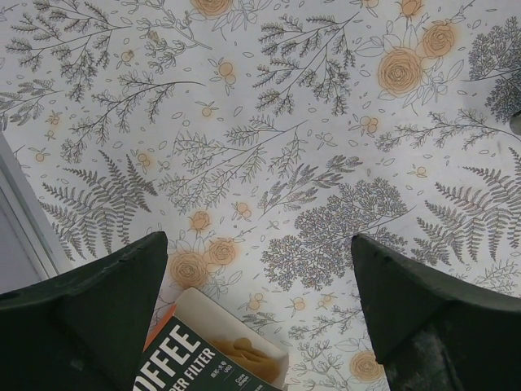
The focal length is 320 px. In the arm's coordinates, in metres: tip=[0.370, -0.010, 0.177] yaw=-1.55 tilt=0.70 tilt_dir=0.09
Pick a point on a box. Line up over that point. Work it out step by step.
Box: pixel (203, 359)
Where the gripper would land: (268, 190)
Error right in the picture ≈ -0.054 m
Error up in the picture ≈ -0.145 m
Picture right, in the arm's axes = (cos(yaw), sin(yaw)) = (cos(-1.55), sin(-1.55)) = (0.021, -1.000)
Picture up, in the arm's axes = (-sin(yaw), cos(yaw)) = (1.000, 0.021)
Move = error right × picture right + error up × picture up = -0.054 × (0.021, -1.000) + (-0.145) × (1.000, 0.021) = (-0.146, 0.051) m
Target = tip + move = (0.370, -0.010) + (-0.146, 0.051) = (0.224, 0.041) m
Distance to move = √((-0.146)² + 0.051²) = 0.155 m
Lined up before the move (within 0.02 m)? 0.155 ≥ 0.02, so no
